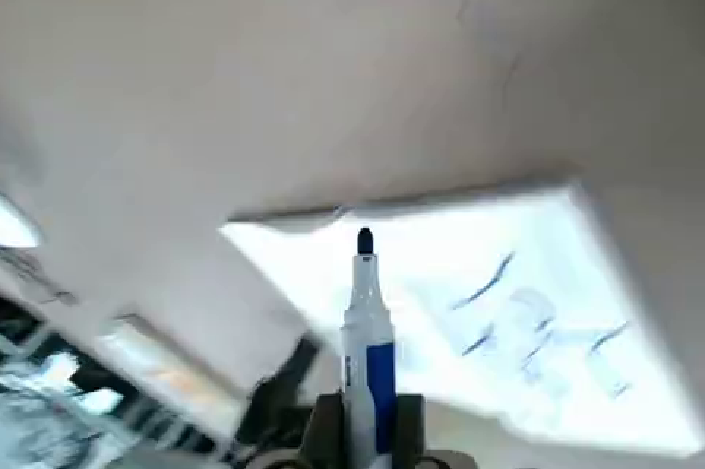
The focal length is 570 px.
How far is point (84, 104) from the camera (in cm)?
39.4
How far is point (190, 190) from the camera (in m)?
0.417
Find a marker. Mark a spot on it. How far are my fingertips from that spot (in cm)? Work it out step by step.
Where the fingertips would meet: pixel (374, 417), depth ≈ 15.6 cm
Marker: pixel (369, 392), depth ≈ 13.9 cm
Ahead = object depth - fingertip depth = 13.9 - 15.6 = -1.7 cm
Right of the fingertips ≈ 0.0 cm
Down from the fingertips ≈ -1.2 cm
Total distance = sqrt(ahead^2 + right^2 + down^2) = sqrt((-1.7)^2 + 0.0^2 + (-1.2)^2) = 2.1 cm
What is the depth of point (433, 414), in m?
0.540
